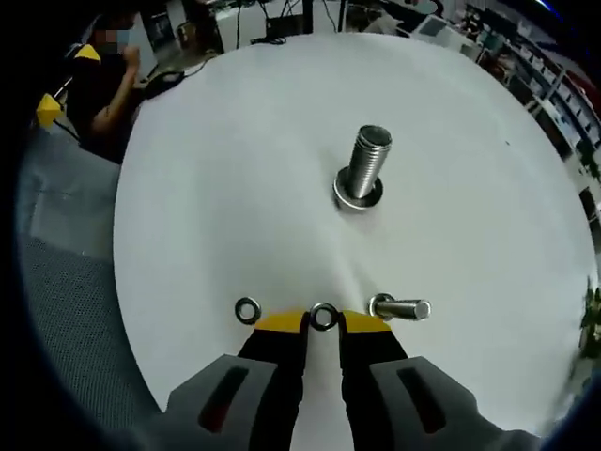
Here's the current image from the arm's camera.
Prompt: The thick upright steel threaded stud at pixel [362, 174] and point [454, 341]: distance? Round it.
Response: 0.15 m.

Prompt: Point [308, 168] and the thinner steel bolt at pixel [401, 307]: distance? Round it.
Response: 0.13 m.

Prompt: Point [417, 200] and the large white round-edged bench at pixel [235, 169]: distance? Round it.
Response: 0.16 m.

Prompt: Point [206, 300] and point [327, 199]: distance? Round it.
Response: 0.12 m.

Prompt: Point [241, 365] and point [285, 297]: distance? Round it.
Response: 0.07 m.

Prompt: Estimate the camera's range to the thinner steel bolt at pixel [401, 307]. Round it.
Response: 0.08 m.

